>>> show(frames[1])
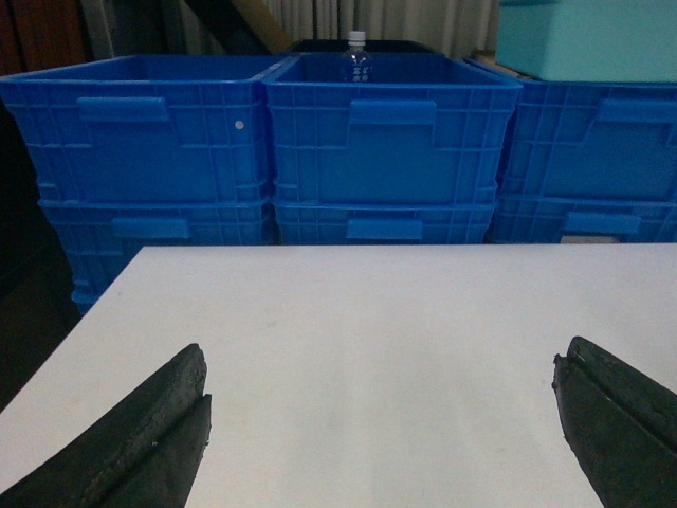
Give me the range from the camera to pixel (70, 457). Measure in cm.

6.6

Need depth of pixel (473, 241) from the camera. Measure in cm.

62.0

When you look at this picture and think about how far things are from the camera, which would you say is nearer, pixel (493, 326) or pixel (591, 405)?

pixel (591, 405)

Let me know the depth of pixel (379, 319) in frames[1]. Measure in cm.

46.0

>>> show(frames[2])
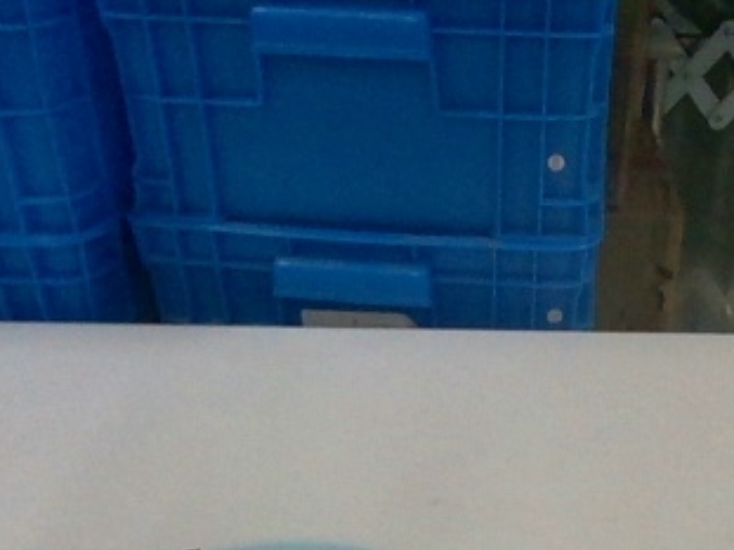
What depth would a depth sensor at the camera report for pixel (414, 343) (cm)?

59.0

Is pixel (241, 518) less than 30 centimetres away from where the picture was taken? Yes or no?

No

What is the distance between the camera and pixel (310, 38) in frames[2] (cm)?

56.8

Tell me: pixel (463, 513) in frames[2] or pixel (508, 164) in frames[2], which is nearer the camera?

pixel (463, 513) in frames[2]

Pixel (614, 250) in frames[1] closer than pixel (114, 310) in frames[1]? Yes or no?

No

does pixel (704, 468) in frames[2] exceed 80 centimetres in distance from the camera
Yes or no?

No

